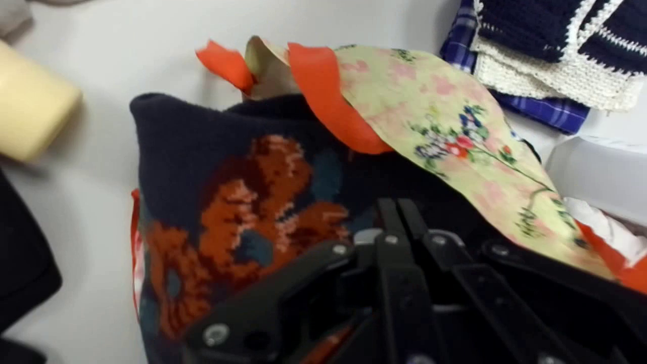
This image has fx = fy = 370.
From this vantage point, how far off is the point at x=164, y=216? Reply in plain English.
27.3 cm, roughly.
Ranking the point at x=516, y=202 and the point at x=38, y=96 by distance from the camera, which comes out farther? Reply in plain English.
That would be the point at x=38, y=96.
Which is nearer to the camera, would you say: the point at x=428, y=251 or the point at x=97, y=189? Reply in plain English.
That's the point at x=428, y=251.
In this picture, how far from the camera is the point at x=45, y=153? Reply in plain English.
Somewhere near 42.3 cm.
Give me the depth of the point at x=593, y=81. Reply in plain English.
49.2 cm, roughly.
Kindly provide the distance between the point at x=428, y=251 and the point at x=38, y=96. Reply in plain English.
~38.0 cm
